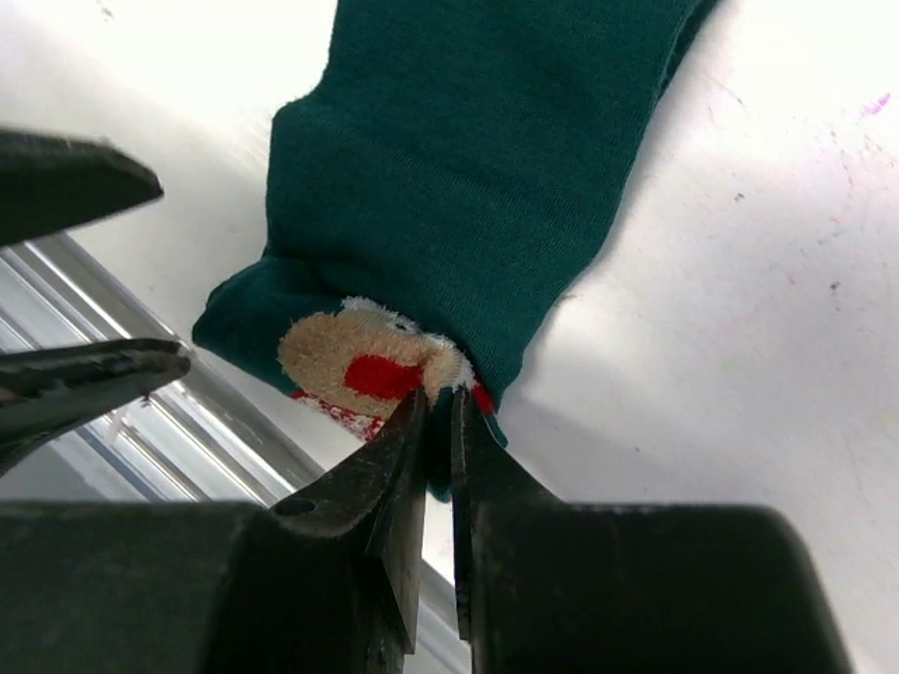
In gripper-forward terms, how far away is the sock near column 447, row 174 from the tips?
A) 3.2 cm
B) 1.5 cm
A) 3.2 cm

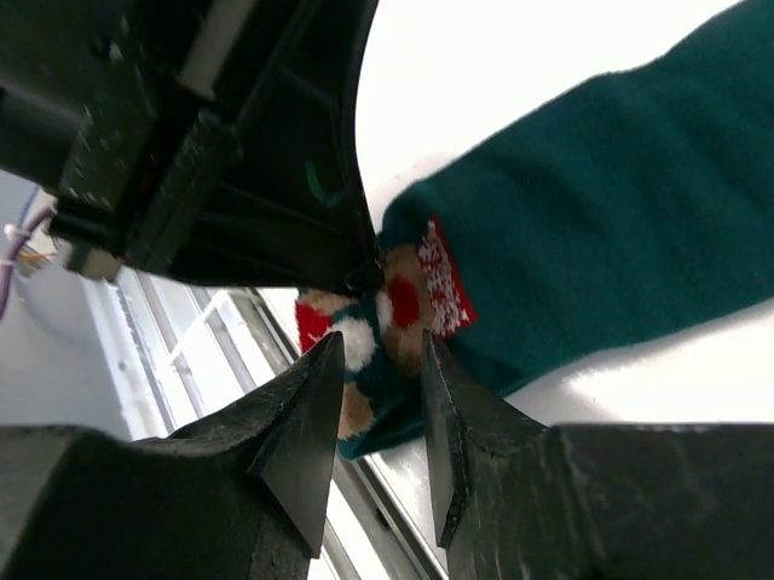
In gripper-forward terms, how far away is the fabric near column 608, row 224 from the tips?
2.2 cm

